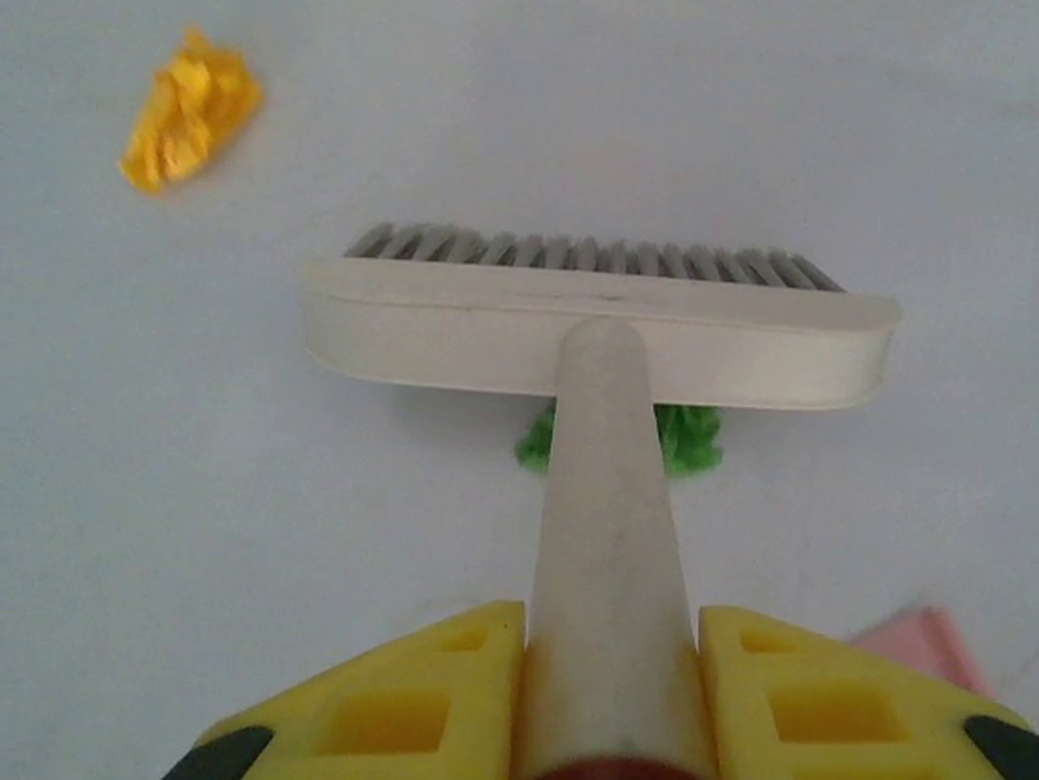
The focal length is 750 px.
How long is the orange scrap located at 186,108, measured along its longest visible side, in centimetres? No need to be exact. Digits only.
6
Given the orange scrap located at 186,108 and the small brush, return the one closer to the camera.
small brush
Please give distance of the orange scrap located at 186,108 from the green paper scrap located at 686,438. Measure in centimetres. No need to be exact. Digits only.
20
